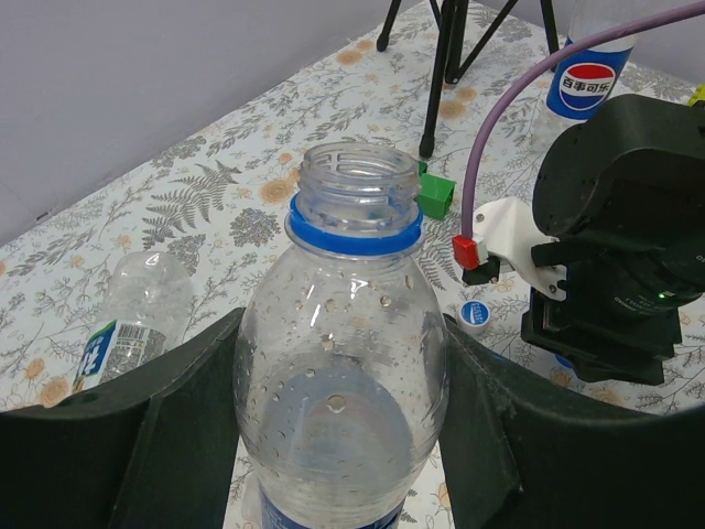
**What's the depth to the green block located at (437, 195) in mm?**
464mm.

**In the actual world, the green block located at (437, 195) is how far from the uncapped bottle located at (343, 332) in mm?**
389mm.

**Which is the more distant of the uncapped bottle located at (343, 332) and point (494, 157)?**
Point (494, 157).

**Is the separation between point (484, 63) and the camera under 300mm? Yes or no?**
No.

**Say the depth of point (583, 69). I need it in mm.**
416mm.

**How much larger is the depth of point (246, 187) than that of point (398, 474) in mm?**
434mm.

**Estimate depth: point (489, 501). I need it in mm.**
84mm.

